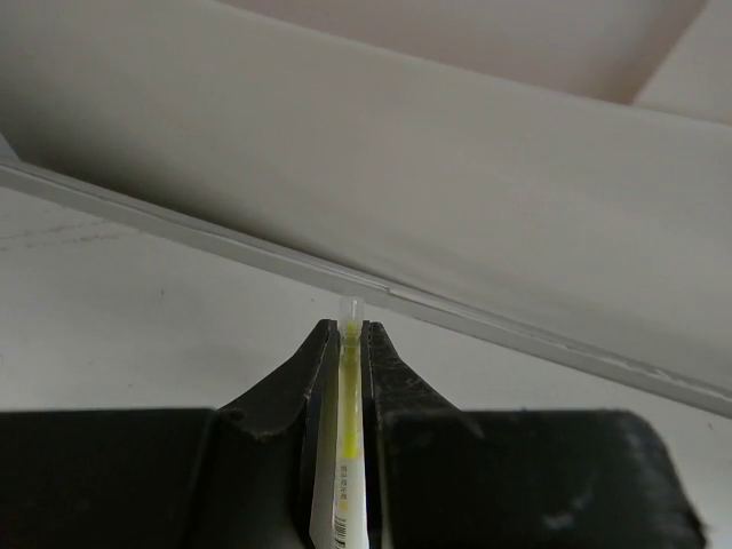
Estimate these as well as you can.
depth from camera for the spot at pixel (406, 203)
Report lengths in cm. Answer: 42.8 cm.
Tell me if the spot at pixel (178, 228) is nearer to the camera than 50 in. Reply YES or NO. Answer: YES.
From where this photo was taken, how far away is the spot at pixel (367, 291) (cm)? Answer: 51.8 cm.
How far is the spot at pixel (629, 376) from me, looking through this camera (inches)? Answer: 22.8 in.
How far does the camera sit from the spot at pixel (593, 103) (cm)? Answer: 30.6 cm.
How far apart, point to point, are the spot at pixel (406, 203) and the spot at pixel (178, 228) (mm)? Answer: 249 mm.
